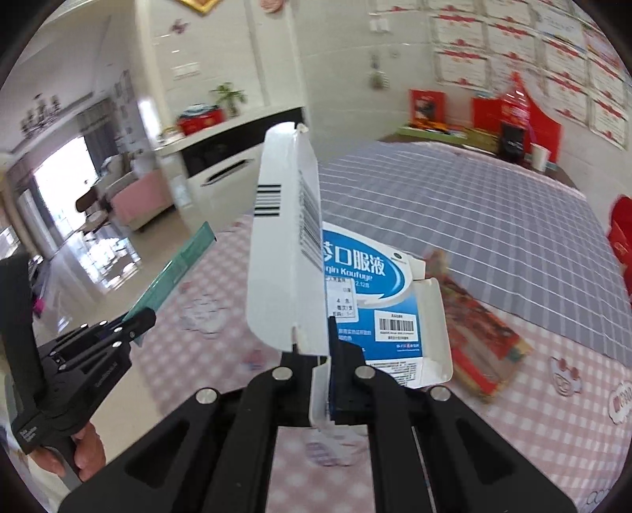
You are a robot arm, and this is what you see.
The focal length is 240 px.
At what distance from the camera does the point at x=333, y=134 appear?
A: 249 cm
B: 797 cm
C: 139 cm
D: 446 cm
C
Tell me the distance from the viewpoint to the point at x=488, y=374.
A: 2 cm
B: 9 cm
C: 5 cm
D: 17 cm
D
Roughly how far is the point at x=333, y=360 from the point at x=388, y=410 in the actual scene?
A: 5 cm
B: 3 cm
B
